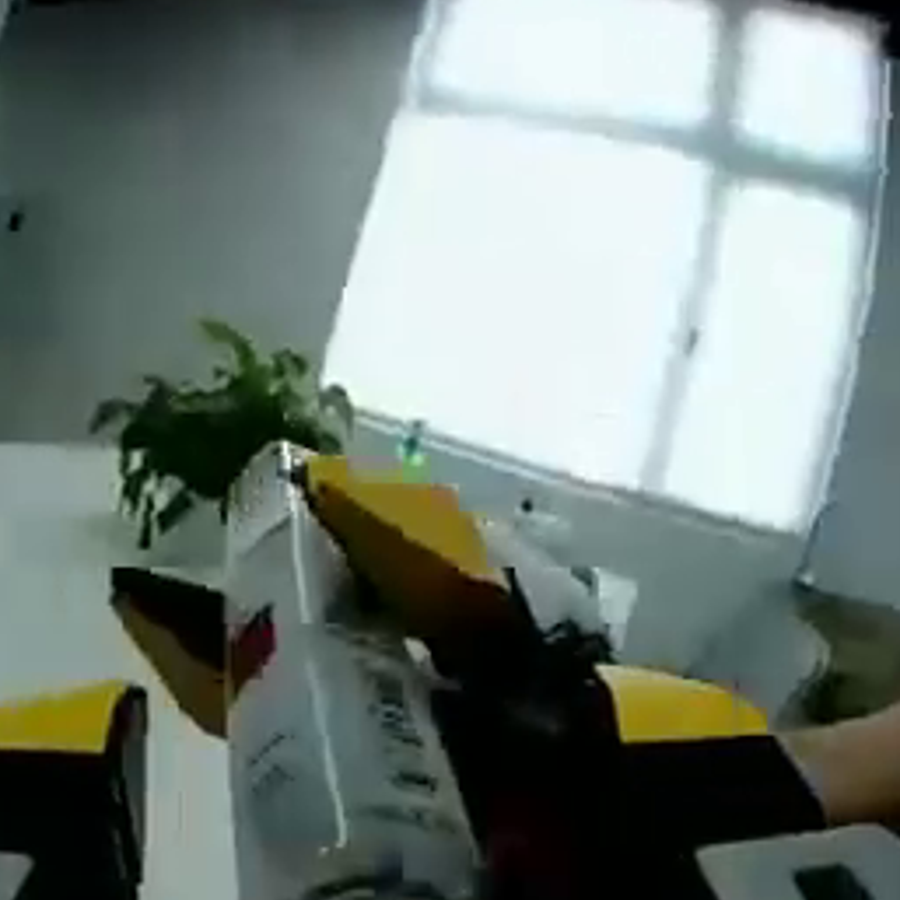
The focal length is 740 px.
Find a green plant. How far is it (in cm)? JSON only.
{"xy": [187, 439], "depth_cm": 101.4}
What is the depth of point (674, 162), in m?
2.365
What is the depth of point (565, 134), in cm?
251.8
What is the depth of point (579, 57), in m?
2.525
